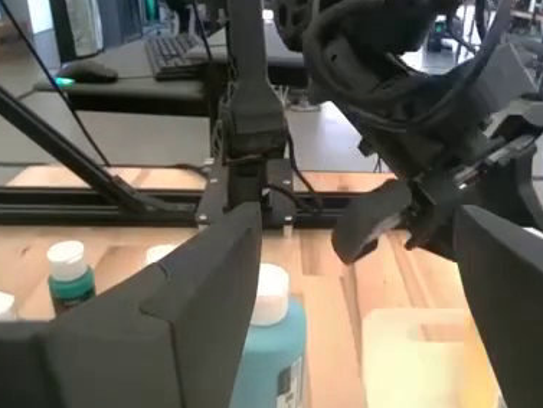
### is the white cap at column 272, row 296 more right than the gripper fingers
no

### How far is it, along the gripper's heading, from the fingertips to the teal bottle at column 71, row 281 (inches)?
Something like 8.7 inches.

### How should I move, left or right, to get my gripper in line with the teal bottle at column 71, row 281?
left

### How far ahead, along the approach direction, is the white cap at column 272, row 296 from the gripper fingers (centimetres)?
Something like 11.2 centimetres.

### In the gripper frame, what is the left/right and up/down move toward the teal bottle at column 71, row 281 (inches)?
The gripper should go 8.4 inches left and 6.4 inches down.

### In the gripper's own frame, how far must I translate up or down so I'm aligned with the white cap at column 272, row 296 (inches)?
In gripper coordinates, the vertical correction needed to align with the white cap at column 272, row 296 is 3.8 inches down.

